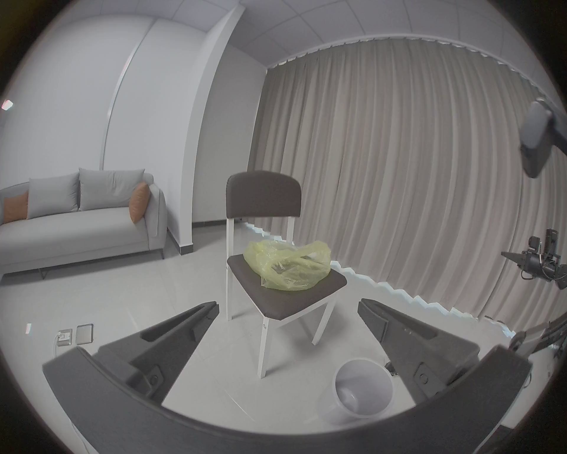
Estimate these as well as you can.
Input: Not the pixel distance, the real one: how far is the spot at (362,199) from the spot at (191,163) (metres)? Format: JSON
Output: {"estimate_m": 1.607}
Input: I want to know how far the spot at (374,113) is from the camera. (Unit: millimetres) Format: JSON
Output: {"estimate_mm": 1160}
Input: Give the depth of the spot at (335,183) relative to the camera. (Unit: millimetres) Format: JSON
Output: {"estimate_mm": 1585}
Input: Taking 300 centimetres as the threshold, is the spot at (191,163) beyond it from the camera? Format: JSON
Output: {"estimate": false}
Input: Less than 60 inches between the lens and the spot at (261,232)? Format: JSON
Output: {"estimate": false}
